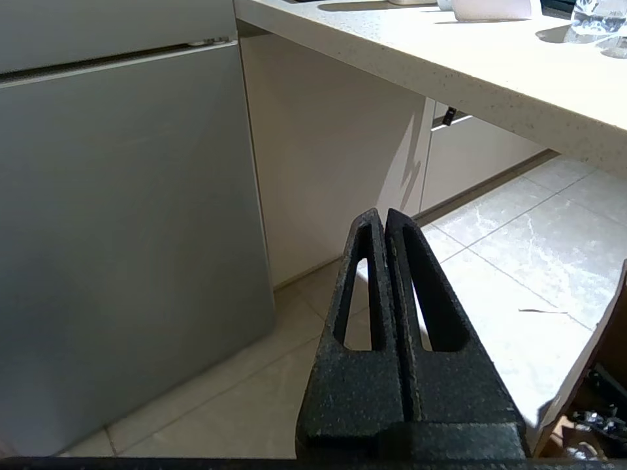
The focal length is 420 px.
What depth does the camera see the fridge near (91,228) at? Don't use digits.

seventy-five centimetres

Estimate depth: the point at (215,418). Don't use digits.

one hundred five centimetres

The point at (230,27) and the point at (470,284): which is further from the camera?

the point at (470,284)

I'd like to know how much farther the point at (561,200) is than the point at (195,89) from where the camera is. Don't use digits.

ninety-six centimetres

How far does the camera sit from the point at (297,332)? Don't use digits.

one hundred twenty-two centimetres

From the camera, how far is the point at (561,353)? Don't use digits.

one hundred twelve centimetres

